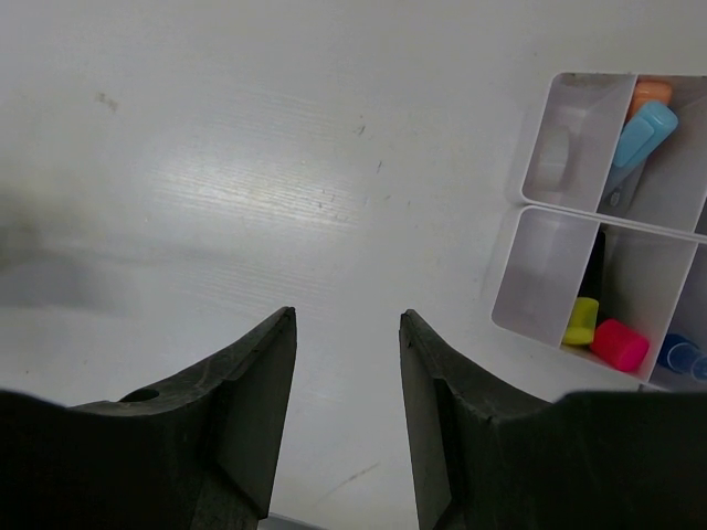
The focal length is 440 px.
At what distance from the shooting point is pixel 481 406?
6.8 centimetres

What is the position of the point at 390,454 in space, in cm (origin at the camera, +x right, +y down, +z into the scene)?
(2.7, 18.9, 42.4)

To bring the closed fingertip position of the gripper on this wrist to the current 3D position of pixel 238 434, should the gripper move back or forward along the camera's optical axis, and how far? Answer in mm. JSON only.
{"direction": "back", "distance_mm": 65}

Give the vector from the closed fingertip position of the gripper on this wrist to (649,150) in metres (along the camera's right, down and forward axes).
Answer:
(0.189, -0.090, 0.125)

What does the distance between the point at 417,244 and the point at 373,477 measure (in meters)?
0.236

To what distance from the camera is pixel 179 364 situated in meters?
0.449

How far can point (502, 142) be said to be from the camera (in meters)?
0.377

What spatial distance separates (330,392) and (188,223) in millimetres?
219

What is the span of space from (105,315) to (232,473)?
0.451 m

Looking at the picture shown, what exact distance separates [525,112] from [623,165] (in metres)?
0.109

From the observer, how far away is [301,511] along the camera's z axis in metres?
0.446

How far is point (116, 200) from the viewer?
440 mm

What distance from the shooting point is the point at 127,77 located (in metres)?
0.424

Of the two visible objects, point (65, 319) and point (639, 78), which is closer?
point (639, 78)

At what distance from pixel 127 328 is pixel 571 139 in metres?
0.465

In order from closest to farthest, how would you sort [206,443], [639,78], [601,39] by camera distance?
[206,443], [639,78], [601,39]

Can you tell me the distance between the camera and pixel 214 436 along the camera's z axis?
0.072m

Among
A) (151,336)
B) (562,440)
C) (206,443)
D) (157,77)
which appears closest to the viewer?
(562,440)

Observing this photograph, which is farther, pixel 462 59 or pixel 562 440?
pixel 462 59

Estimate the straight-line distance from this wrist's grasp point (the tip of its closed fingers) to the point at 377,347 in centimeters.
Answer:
27.3

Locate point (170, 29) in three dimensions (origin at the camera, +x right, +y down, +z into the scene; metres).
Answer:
(-0.185, -0.224, 0.412)

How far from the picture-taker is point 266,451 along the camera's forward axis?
10.9cm

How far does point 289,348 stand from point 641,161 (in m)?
0.273

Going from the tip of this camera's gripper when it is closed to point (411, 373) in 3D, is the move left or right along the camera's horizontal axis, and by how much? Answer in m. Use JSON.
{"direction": "right", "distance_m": 0.018}

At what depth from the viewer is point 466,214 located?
388 millimetres

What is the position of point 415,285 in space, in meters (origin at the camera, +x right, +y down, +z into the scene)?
(0.049, 0.022, 0.402)

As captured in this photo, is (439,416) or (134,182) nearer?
(439,416)
